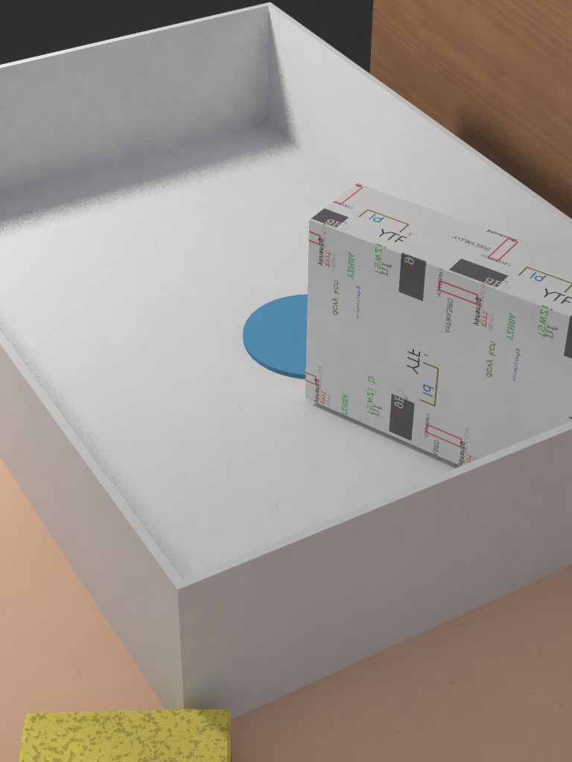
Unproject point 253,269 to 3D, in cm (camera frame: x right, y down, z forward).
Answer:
(-2.6, -9.0, 117.3)

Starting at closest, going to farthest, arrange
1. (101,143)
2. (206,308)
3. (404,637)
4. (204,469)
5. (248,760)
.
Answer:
(248,760), (404,637), (204,469), (206,308), (101,143)

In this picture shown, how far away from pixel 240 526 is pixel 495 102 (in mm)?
585

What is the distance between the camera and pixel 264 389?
1.051 m

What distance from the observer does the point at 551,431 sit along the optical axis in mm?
834

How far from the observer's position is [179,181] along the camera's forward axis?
128.1cm

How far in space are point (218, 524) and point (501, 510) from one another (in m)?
0.194

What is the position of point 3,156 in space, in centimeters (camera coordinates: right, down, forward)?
(-24.1, -19.1, 124.0)

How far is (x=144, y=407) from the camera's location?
1.033 meters

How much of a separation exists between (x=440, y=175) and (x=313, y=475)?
0.293 meters

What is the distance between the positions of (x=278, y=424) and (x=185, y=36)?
16.60 inches

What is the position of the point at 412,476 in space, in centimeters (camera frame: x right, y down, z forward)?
(8.5, 6.4, 97.8)

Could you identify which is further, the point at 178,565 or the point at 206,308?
the point at 206,308

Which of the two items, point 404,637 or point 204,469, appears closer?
point 404,637

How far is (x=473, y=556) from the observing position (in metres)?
0.856

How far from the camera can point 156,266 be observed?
3.857 ft

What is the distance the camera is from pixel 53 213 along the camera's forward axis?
4.058ft

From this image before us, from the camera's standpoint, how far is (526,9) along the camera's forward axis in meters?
1.261

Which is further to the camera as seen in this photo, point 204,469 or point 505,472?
point 204,469

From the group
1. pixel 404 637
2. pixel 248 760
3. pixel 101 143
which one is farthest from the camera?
pixel 101 143

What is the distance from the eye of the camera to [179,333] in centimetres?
110.4

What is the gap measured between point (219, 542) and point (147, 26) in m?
2.392

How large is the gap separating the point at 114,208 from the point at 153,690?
0.528 meters
